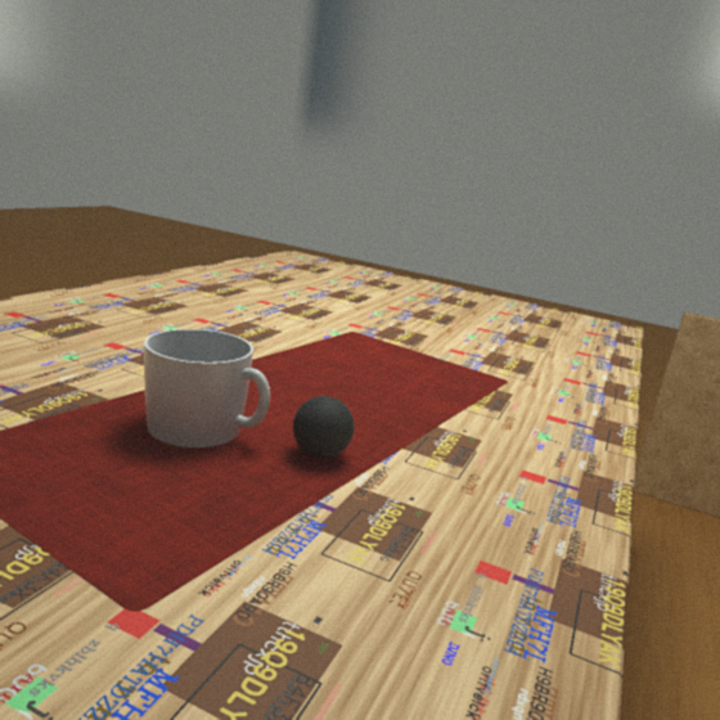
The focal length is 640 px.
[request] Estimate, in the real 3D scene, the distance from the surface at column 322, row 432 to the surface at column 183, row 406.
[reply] About 123 mm.
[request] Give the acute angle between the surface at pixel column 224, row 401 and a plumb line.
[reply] About 4°.
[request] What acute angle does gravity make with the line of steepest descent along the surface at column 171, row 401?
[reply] About 4°.
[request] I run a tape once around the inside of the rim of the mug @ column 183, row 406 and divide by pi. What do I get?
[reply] About 93 mm.
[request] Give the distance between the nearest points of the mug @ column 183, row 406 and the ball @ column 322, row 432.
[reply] About 25 mm.
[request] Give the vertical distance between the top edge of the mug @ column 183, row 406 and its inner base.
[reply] About 80 mm.
